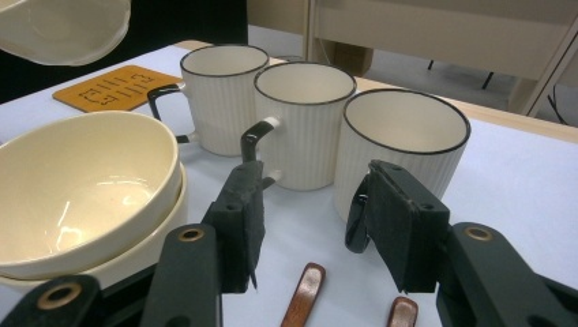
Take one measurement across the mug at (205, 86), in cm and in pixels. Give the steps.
Real size ≈ 10.7 cm
Opposite edges: (194, 139), (215, 45)
Apparent size = √((215 − 194)² + (139 − 45)²) = 96 px
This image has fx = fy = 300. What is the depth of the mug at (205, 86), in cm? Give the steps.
Depth = focal length × real size ÷ apparent size = 300 × 10.7 ÷ 96 = 33.4 cm
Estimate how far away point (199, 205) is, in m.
0.272
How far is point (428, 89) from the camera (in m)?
1.991
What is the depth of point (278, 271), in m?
0.221
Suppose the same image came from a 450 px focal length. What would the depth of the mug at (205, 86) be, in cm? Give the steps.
Depth = focal length × real size ÷ apparent size = 450 × 10.7 ÷ 96 = 50.2 cm
